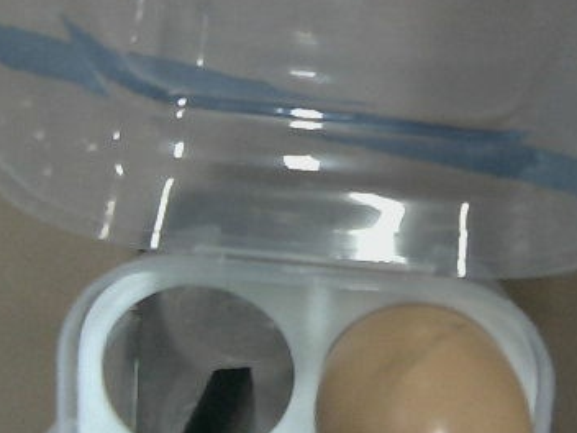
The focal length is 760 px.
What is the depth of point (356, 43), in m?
0.17
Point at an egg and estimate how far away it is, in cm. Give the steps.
Pixel: (423, 419)
Edges: (315, 423), (531, 423)
Size in the image = 531 - 315 = 216 px
Real size ~ 4.0 cm
Depth = focal length * real size / size in the image = 760 * 4.0 / 216 = 14.1 cm
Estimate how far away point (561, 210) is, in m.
0.18
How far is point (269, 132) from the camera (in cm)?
18.0
